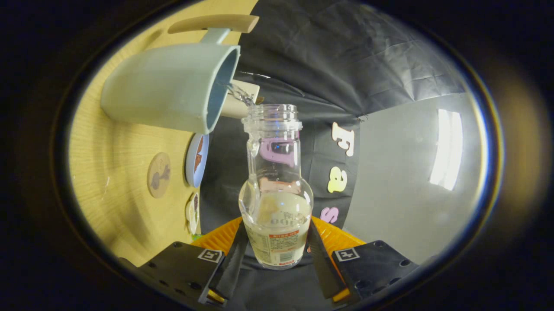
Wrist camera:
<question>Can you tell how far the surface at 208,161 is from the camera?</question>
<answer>roughly 76 centimetres</answer>
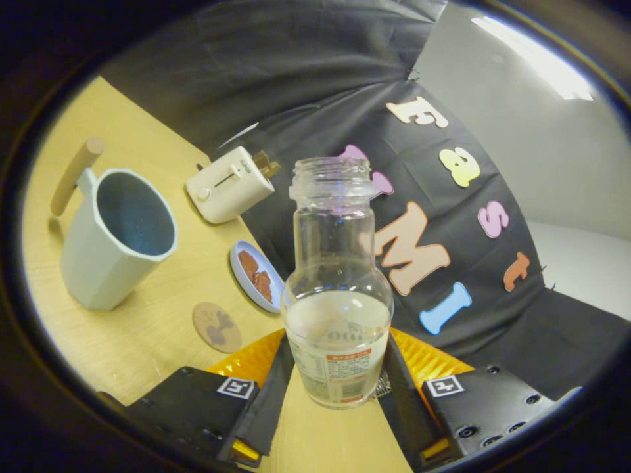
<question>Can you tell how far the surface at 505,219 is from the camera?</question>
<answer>roughly 88 centimetres</answer>
